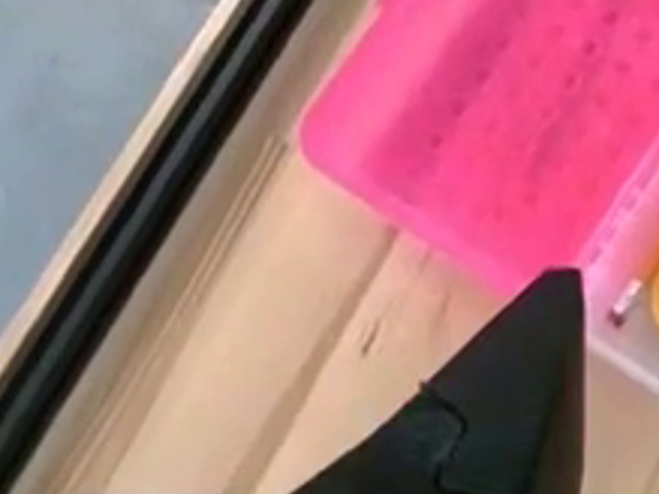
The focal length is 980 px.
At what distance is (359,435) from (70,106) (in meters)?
1.36

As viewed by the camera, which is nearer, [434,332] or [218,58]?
[434,332]

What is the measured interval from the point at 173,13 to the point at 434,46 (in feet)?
4.19

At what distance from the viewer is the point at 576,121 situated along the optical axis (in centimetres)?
39.3

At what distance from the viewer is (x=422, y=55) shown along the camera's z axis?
42.3 cm

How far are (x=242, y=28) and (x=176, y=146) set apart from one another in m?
0.06

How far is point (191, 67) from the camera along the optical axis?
1.558 feet

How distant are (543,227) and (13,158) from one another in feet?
4.63

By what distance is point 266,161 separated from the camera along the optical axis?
1.473ft

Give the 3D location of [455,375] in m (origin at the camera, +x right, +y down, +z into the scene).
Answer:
(0.010, 0.010, 0.080)

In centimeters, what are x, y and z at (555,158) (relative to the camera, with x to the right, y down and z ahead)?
(9.2, -3.6, 39.2)

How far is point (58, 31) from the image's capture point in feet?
5.61

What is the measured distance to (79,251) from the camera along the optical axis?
454 mm

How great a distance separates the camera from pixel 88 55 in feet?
5.50

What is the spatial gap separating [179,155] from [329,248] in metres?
0.08

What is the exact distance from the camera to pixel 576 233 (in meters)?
0.38

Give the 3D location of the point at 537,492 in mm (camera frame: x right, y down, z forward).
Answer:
(15, 18, 71)

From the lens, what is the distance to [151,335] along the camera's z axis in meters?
0.45

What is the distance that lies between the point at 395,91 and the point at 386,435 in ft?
1.19
